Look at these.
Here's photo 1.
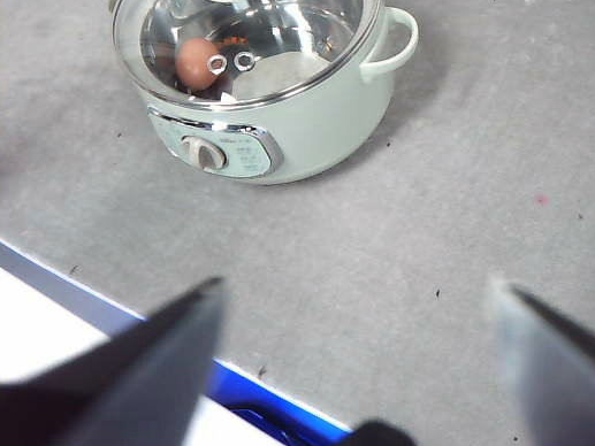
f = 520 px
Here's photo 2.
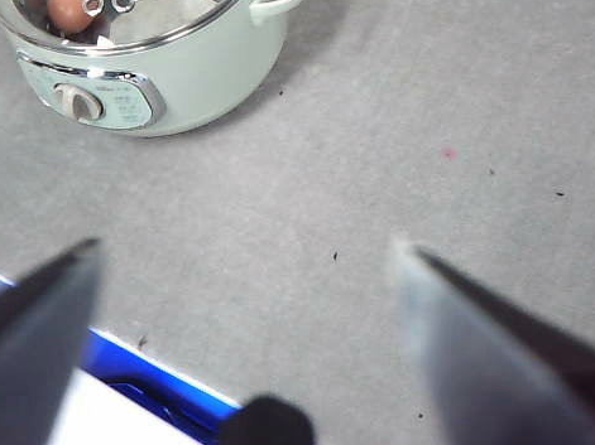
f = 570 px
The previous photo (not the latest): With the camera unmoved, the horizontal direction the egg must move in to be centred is right.
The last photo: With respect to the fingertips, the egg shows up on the left side of the frame.
